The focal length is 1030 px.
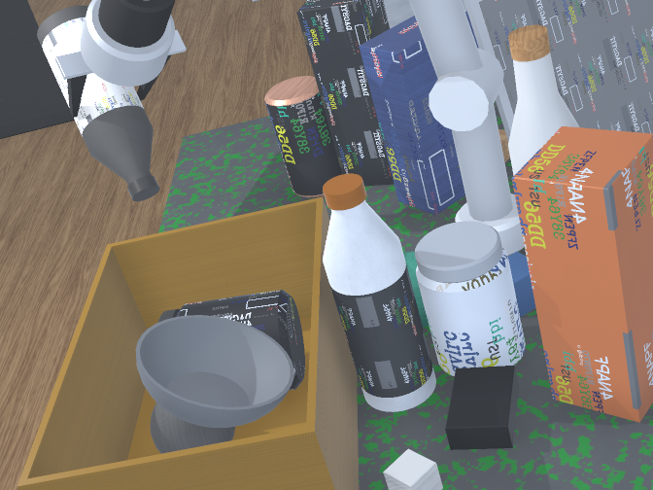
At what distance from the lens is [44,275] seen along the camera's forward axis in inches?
99.84

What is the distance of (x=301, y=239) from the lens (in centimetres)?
91.3

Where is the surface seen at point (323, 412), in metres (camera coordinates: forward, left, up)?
(0.682, 0.002, -0.111)

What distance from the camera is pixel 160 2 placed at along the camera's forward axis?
0.887 m

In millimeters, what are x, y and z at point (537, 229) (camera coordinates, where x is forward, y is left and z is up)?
(699, -143, 10)

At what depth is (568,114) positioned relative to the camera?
0.822 meters

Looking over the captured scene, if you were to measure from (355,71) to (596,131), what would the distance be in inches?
16.01

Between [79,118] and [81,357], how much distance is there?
1.096 feet

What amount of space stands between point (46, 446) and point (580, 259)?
1.263 ft

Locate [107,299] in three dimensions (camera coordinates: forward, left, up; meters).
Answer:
(0.882, 0.187, -0.047)

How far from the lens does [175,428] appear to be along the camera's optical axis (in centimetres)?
78.2

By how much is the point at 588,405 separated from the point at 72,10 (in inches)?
25.76

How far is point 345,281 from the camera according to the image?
0.760m

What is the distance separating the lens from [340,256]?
75.5cm

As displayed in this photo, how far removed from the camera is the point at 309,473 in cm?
66.0

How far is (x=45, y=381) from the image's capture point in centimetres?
214.0

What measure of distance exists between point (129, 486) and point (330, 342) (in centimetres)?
18.7

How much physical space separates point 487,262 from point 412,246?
0.824 feet
